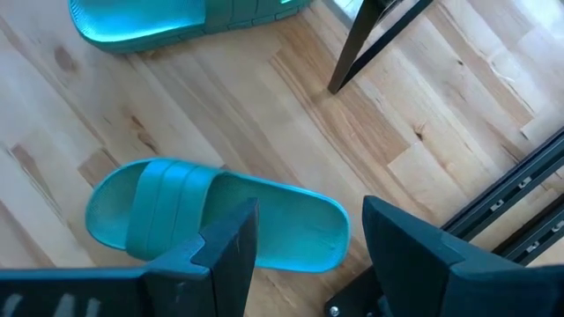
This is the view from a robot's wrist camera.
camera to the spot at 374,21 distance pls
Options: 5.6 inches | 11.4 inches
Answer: 5.6 inches
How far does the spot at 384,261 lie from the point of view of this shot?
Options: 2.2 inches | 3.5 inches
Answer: 3.5 inches
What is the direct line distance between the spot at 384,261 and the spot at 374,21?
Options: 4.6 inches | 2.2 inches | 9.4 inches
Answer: 4.6 inches
